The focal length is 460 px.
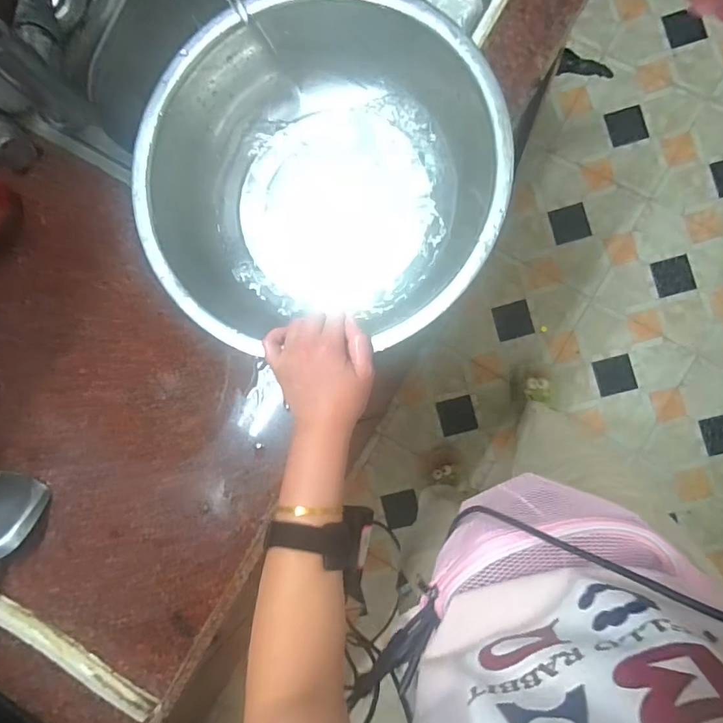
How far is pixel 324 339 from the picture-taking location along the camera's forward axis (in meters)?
0.390

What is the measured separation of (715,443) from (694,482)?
115 mm

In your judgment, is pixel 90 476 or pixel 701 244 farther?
pixel 701 244

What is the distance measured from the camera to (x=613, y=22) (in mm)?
1277

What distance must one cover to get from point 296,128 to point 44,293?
1.157 feet

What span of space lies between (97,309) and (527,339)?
0.994m

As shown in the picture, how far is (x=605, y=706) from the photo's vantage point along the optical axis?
0.668ft

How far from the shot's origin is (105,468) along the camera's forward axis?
533mm

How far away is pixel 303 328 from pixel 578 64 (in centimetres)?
98.9

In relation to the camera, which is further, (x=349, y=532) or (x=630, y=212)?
(x=630, y=212)

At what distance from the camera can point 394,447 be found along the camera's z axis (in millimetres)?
1263

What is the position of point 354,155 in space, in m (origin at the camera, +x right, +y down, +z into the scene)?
(-0.006, -0.225, 0.518)

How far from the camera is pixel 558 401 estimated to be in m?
1.179

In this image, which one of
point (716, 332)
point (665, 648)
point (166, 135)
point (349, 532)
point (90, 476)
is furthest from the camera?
point (716, 332)

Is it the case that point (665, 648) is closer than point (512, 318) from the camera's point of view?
Yes

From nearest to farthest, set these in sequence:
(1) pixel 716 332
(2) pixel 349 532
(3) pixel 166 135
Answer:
1. (2) pixel 349 532
2. (3) pixel 166 135
3. (1) pixel 716 332

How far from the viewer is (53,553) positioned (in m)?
0.532

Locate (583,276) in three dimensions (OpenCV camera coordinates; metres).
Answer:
(0.596, -0.224, 1.229)

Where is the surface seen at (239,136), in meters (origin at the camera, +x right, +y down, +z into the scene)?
(-0.131, -0.241, 0.517)

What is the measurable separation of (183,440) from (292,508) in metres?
0.212

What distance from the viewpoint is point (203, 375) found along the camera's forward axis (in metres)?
0.527

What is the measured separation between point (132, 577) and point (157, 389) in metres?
0.214

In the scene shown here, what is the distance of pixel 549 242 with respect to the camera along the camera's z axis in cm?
126.5
